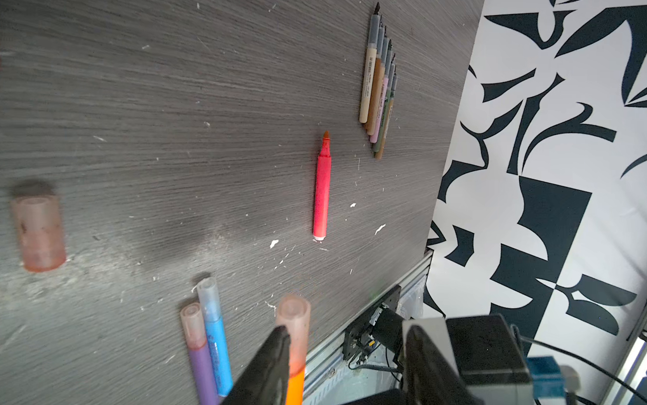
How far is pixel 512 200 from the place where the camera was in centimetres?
59.6

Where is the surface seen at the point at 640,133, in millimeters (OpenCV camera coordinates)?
(597, -121, 438)

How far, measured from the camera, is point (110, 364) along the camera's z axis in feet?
0.660

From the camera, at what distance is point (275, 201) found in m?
0.268

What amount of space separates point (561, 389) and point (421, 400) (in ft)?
0.222

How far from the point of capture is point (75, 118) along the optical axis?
0.493ft

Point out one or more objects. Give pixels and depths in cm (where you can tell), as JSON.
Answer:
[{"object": "cap", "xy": [293, 325]}, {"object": "pink-red pen", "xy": [321, 197], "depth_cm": 29.8}]

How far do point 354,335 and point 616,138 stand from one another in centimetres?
62.0

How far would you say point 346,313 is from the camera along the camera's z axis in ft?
1.495

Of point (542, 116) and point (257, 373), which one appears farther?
point (542, 116)

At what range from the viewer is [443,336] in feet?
0.357

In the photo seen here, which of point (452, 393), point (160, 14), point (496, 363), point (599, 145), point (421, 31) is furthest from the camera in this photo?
point (599, 145)

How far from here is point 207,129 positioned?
7.88 inches

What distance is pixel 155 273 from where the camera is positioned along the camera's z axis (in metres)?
0.204

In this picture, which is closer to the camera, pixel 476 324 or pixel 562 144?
pixel 476 324

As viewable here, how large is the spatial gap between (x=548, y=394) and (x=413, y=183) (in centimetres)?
44.1

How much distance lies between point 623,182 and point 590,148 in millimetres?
81

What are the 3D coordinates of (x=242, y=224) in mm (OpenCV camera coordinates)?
(-73, 18, 247)
